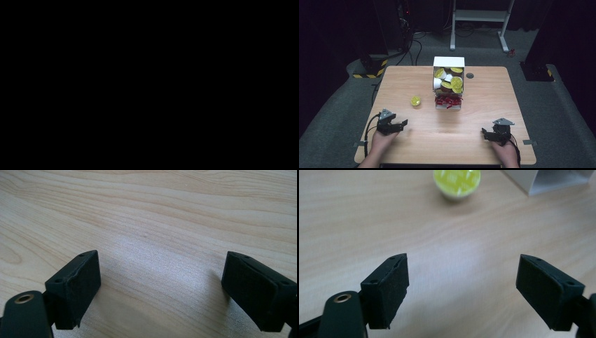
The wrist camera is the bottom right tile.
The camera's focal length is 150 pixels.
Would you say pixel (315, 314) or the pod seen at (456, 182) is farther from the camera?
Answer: pod seen at (456, 182)
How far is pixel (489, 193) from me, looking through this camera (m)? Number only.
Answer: 0.212
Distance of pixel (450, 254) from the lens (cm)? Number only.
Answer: 15.1
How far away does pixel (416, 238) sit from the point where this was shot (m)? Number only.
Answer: 0.157
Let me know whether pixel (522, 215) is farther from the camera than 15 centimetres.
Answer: Yes
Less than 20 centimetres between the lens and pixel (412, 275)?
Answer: Yes
